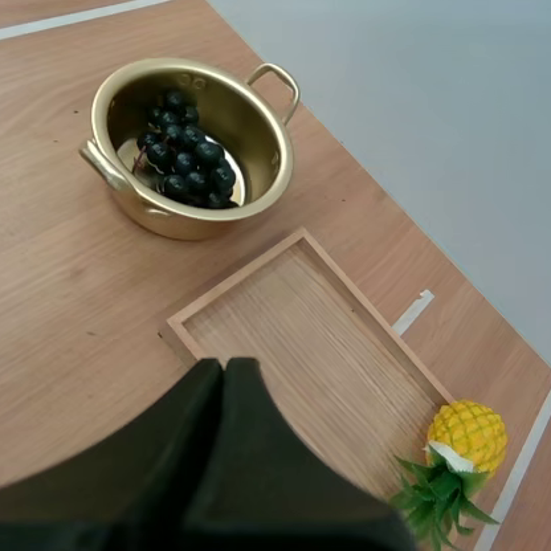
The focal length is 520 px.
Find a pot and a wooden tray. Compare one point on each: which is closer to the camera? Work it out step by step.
Pot: pixel (236, 117), depth ≈ 48.0 cm
Wooden tray: pixel (345, 379), depth ≈ 42.5 cm
Comparison: 42.5 < 48.0
Closer to the camera: wooden tray
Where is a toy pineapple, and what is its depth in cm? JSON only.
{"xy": [465, 437], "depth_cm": 37.8}
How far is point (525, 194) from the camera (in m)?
0.474
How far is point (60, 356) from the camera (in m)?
0.353
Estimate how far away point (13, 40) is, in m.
0.471
